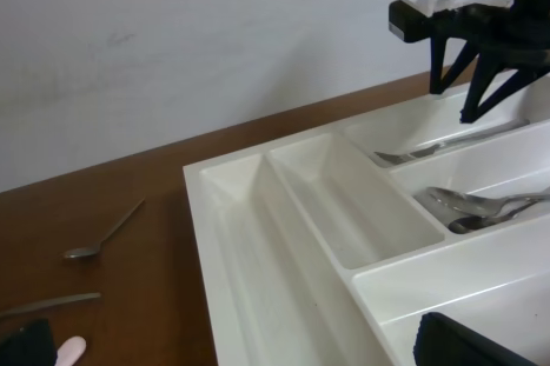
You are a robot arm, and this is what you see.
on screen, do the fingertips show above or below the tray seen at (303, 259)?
below
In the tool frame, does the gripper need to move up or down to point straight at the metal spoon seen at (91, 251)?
down
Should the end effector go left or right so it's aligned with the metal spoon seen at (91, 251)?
left
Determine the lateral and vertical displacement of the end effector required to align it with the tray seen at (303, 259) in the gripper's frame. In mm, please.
right by 55, down by 115
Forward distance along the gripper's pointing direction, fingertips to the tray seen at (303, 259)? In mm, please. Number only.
197
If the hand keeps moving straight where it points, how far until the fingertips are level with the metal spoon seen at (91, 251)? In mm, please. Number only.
279
